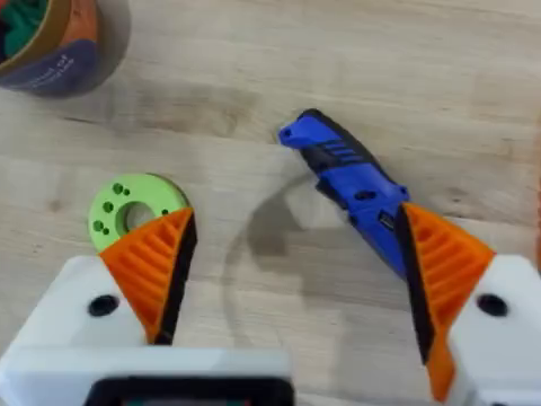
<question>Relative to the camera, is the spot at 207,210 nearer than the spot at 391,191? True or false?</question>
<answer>False.</answer>
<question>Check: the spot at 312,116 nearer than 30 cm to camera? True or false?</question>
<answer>False.</answer>
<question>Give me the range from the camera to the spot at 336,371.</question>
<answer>The range from the camera to the spot at 336,371 is 38.2 cm.</answer>
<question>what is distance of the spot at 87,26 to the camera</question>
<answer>The camera's distance to the spot at 87,26 comes out to 35.2 cm.</answer>
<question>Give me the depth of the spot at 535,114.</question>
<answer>Measured from the camera, the spot at 535,114 is 36.7 cm away.</answer>
